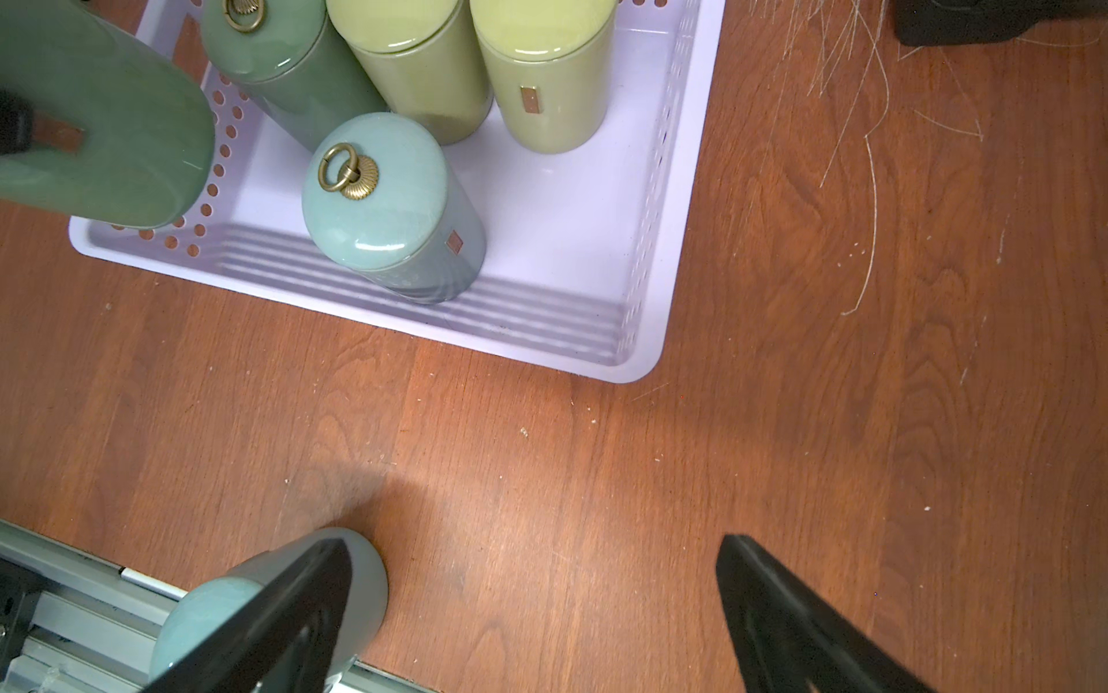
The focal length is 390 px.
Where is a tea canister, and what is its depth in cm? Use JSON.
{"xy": [544, 39], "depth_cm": 19.4}
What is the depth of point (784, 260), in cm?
24.9
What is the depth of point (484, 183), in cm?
28.1
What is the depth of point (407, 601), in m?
0.253
